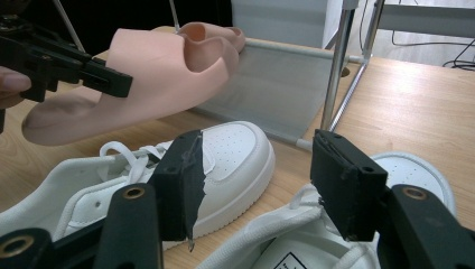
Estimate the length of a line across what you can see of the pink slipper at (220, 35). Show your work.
True span: about 13.1 cm
Edges: (182, 26), (244, 41)
Span in pixels = sqrt((244 - 182)^2 + (41 - 26)^2) = 64 px
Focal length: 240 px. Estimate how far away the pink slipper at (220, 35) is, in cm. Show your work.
Distance = focal length * true span / span in pixels = 240 * 13.1 / 64 = 49.1 cm
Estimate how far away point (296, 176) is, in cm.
27.7
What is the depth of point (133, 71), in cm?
24.1
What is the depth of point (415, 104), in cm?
35.1
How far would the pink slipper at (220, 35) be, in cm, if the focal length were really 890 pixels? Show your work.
Distance = focal length * true span / span in pixels = 890 * 13.1 / 64 = 182.2 cm
